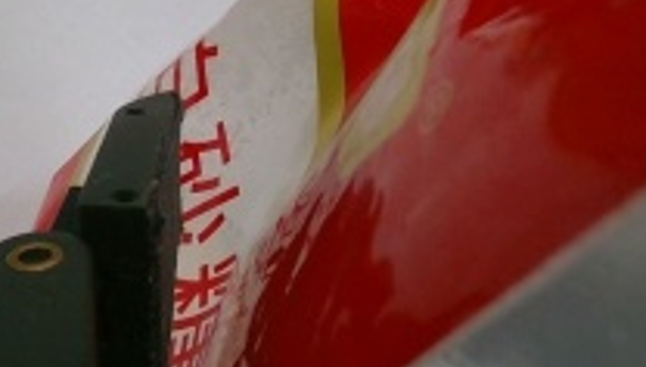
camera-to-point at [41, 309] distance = 6.4 centimetres
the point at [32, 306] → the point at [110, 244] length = 2.0 centimetres
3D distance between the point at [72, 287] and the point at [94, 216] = 1.6 centimetres
